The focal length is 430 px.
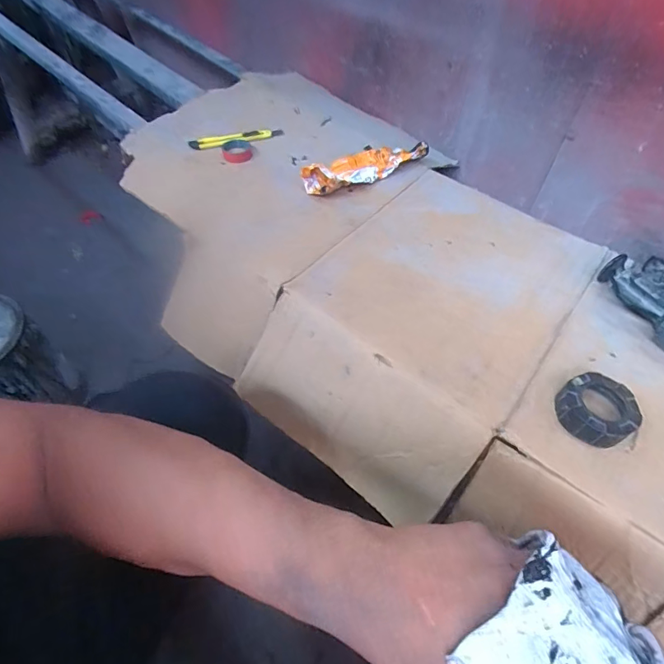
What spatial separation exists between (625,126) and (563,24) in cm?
15.3

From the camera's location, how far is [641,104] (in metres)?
0.541

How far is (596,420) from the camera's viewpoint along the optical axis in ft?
1.243

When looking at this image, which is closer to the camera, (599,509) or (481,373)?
(599,509)

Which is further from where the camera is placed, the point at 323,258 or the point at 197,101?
the point at 197,101

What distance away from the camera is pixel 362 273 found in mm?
508

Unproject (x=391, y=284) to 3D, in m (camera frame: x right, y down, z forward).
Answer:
(0.069, -0.056, 0.501)

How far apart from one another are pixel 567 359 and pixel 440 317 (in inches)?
5.45

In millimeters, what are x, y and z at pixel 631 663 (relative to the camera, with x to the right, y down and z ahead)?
(138, 153, 197)

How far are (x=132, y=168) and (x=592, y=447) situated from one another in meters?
0.665

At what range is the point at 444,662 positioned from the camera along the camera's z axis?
20.3cm

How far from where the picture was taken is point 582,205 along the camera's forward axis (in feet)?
2.202

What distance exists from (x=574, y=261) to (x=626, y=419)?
0.779 feet

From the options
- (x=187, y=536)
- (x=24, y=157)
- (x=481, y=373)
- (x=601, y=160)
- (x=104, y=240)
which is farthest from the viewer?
(x=24, y=157)

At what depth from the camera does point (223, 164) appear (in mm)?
615

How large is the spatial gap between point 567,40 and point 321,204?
0.379m

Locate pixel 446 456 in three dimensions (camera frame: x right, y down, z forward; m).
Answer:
(0.111, 0.121, 0.415)

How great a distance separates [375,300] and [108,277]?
716mm

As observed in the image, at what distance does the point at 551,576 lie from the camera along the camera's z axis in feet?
0.699

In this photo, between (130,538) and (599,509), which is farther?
(599,509)

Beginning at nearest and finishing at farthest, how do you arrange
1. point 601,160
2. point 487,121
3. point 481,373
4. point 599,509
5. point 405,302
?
point 599,509, point 481,373, point 405,302, point 601,160, point 487,121

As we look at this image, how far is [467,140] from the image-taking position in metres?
0.717

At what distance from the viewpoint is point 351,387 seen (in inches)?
17.97
